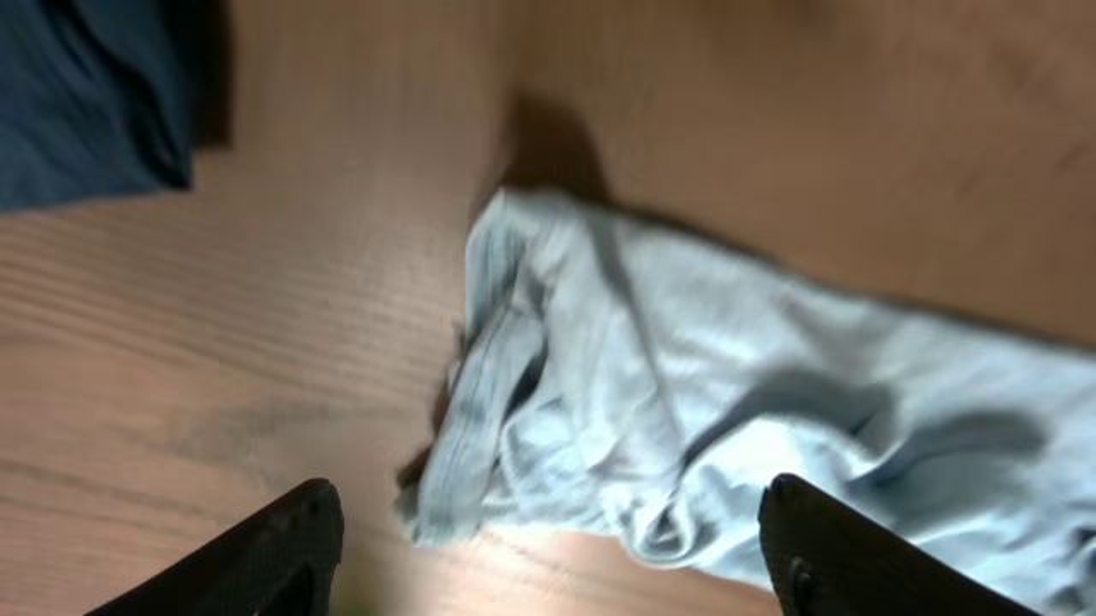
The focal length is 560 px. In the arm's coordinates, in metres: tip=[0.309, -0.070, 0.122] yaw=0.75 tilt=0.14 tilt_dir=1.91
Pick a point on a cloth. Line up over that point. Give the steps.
Cloth: at (675, 375)
Where the gripper would land: (531, 291)
Error right in the picture ≈ 0.061 m
Error up in the picture ≈ -0.039 m
Picture right, in the arm's axes = (cos(yaw), sin(yaw)) = (cos(0.75), sin(0.75)) = (0.732, 0.682)
Picture up, in the arm's axes = (-sin(yaw), cos(yaw)) = (-0.682, 0.732)
Move = error right × picture right + error up × picture up = 0.061 × (0.732, 0.682) + (-0.039) × (-0.682, 0.732) = (0.071, 0.013) m
Target = tip + move = (0.309, -0.070) + (0.071, 0.013) = (0.380, -0.057) m
Length of the move = √(0.071² + 0.013²) = 0.072 m
Lined up already (within 0.02 m)? 0.072 ≥ 0.02, so no
